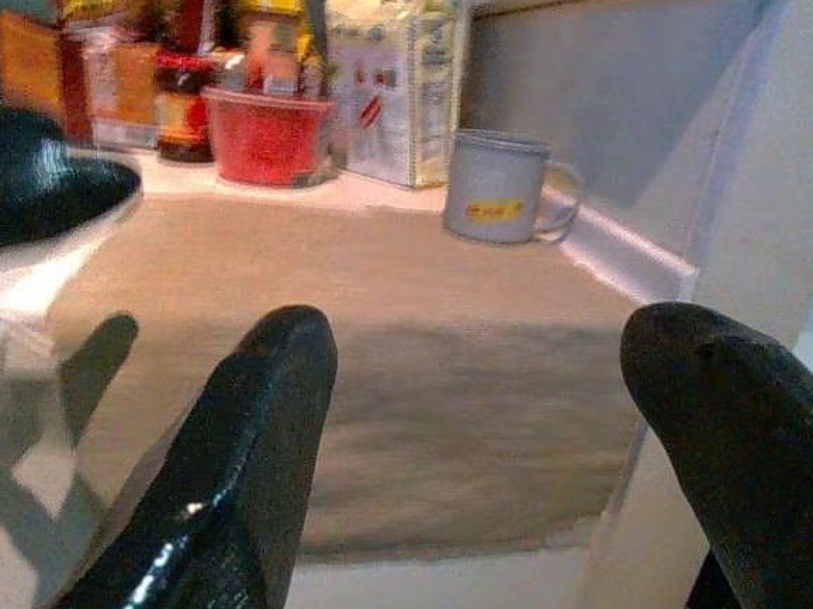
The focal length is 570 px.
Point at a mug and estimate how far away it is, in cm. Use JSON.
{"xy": [497, 177], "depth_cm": 44.4}
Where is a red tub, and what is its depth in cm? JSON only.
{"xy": [267, 139], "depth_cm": 53.3}
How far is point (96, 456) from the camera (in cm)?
28.9
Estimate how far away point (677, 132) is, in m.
0.371
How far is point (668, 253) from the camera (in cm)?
37.3
